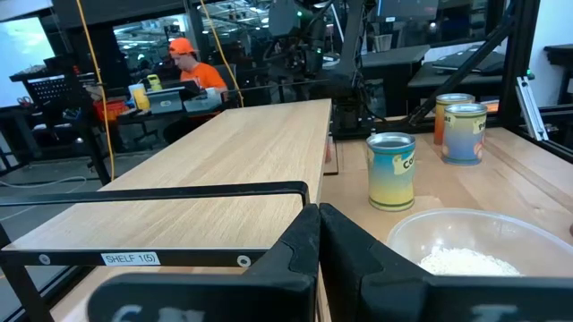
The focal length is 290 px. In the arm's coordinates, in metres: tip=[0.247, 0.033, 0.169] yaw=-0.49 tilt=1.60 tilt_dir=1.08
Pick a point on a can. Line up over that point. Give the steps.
Can: at (390, 146)
Going straight down, the gripper lands: below the picture
Offset right in the picture: about 0.122 m
Offset up in the picture: about 0.290 m
Picture right, in the arm's axes = (cos(yaw), sin(yaw)) = (cos(-0.49), sin(-0.49)) = (0.882, -0.471)
Picture up, in the arm's axes = (-sin(yaw), cos(yaw)) = (0.471, 0.882)
Move = offset right * picture right + offset up * picture up = 0.122 * (0.882, -0.471) + 0.290 * (0.471, 0.882) = (0.244, 0.198) m
New position = tip + move = (0.247, 0.033) + (0.244, 0.198) = (0.491, 0.231) m
Distance to move = sqrt(0.244^2 + 0.198^2) = 0.314 m
Lined up before moving (within 0.02 m)? 0.314 >= 0.02, so no
